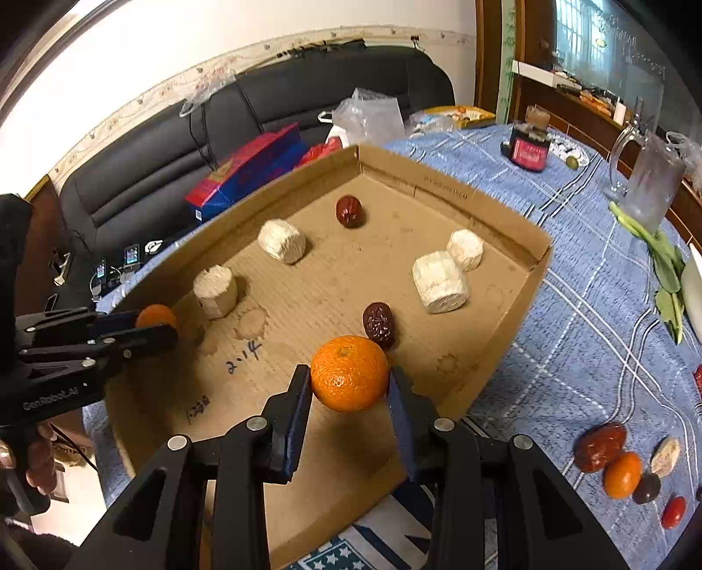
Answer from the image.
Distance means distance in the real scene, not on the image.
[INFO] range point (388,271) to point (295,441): 13.8 centimeters
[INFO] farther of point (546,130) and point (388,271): point (546,130)
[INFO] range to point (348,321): 16.9 centimeters
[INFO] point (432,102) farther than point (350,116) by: 31.9 centimeters
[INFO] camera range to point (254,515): 4.3 centimeters
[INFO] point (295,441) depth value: 7.7 centimeters
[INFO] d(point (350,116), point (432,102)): 62.1 centimeters
